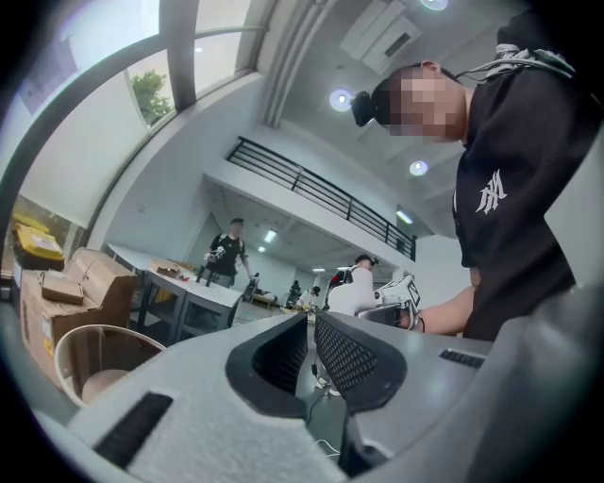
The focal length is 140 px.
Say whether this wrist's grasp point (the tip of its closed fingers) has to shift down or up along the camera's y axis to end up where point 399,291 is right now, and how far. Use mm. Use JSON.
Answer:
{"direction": "down", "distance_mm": 51}

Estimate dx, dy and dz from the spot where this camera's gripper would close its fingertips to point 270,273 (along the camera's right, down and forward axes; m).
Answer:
(-1.654, 1.459, 6.251)

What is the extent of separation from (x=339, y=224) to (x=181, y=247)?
360.9 cm

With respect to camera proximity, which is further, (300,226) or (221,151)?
(300,226)

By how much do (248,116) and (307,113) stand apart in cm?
167.4

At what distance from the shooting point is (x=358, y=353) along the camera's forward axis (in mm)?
62

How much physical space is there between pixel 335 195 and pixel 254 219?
2.561 metres

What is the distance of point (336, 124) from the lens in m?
3.366

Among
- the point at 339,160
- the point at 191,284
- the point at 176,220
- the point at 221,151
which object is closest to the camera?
the point at 191,284

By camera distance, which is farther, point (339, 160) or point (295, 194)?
point (339, 160)

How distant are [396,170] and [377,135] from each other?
1417 millimetres

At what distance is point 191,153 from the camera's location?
5.329 ft

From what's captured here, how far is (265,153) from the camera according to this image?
309.5cm

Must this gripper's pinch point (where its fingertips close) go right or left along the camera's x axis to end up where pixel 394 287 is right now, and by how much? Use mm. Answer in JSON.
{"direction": "right", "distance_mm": 180}

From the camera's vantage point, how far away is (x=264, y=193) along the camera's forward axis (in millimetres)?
2692

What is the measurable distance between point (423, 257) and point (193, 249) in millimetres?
7347

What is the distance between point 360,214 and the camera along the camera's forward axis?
3.875 m

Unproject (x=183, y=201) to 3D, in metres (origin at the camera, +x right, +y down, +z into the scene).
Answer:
(-2.184, -0.698, 2.031)

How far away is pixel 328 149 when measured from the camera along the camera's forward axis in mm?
3910

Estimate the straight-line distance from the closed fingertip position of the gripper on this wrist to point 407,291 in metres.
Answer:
0.239

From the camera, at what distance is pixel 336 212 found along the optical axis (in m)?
3.618

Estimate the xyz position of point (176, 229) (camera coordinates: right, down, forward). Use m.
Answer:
(-2.442, -0.203, 2.147)

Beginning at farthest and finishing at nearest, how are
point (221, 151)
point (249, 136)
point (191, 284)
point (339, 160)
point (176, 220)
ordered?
point (339, 160) > point (249, 136) > point (221, 151) > point (176, 220) > point (191, 284)

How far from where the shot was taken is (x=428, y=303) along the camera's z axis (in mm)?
3424

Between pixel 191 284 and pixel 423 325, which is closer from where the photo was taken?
pixel 423 325

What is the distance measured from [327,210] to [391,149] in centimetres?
296.9

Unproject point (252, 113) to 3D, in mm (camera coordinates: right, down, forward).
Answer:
(-1305, -3092, 2659)
